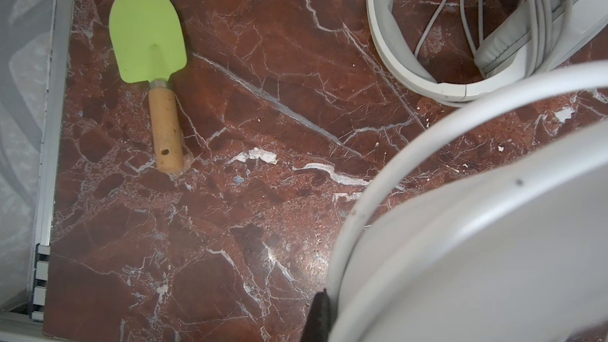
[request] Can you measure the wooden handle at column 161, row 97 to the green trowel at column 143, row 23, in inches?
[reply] 3.1
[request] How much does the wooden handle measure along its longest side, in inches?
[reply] 3.3
